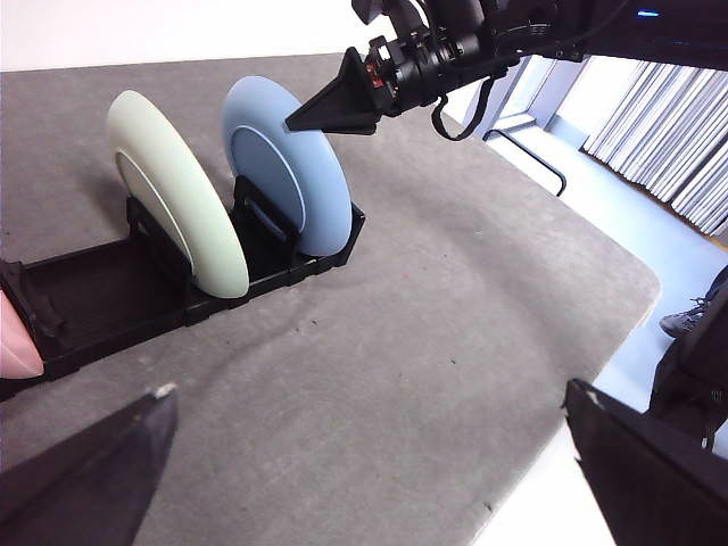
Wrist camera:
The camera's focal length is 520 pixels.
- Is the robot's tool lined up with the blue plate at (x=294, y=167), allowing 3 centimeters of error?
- No
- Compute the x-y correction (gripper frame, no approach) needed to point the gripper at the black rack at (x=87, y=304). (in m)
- Go 0.263 meters left and 0.122 meters down.
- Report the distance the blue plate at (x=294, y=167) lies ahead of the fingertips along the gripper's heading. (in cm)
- 37.1 centimeters or so.
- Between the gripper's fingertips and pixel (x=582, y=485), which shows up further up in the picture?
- The gripper's fingertips are further up in the picture.
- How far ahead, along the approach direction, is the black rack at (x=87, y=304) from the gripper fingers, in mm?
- The black rack at (x=87, y=304): 330 millimeters.
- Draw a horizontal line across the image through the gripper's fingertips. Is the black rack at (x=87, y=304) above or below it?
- The black rack at (x=87, y=304) appears above the gripper's fingertips in the image.
